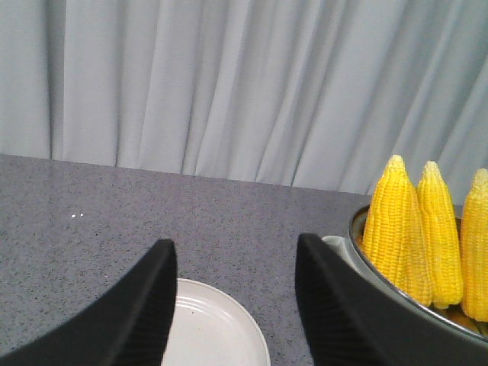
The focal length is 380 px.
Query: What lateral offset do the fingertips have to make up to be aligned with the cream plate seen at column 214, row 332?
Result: Left by 1.8 centimetres
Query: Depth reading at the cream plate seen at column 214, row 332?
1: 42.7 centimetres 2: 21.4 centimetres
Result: 1
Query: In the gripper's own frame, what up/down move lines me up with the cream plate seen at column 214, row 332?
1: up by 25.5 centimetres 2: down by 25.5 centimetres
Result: 2
